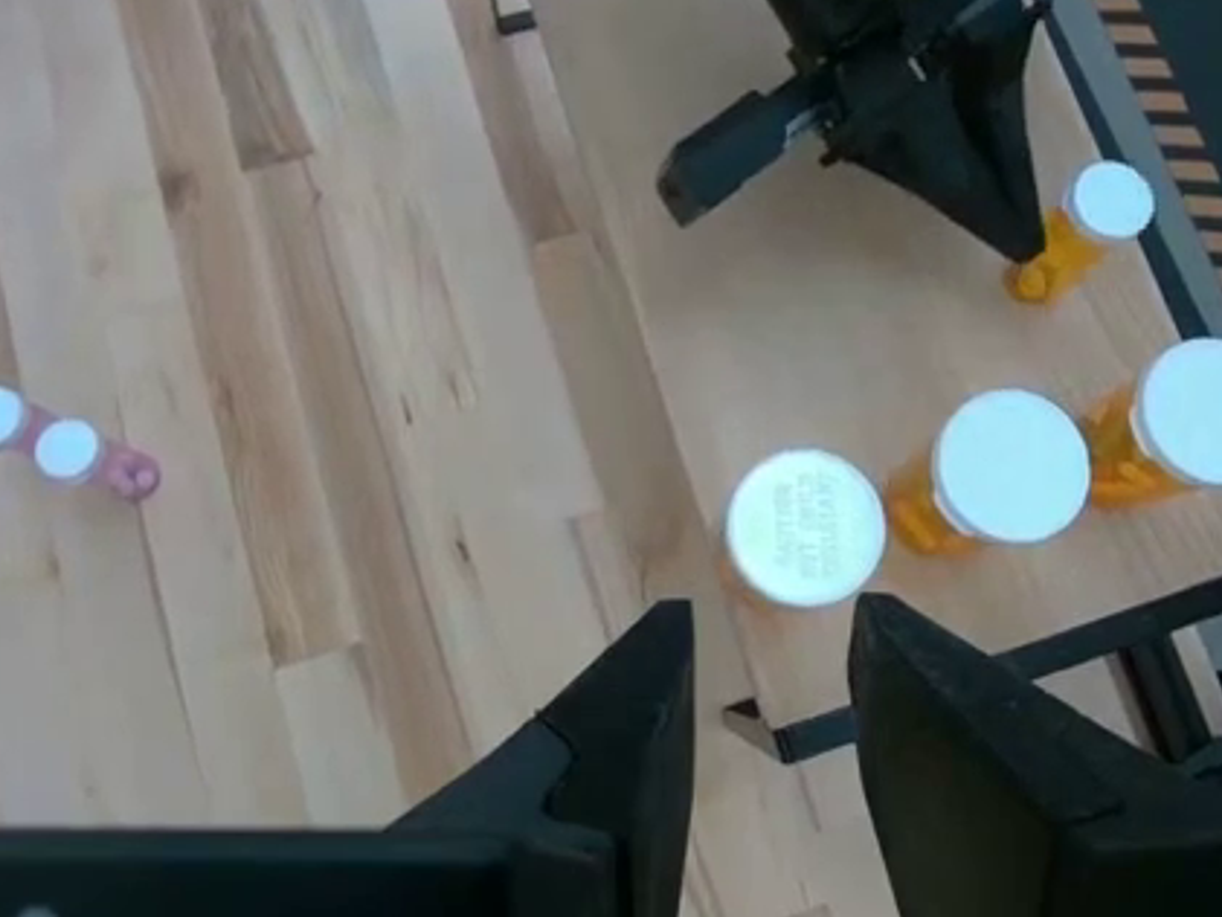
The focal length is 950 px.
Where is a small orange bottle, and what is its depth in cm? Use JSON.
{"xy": [1110, 207], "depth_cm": 29.9}
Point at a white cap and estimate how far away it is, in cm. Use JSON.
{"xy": [805, 517], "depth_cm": 26.7}
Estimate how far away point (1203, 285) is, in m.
1.437
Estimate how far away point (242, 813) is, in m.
0.440
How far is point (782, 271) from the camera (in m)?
0.352
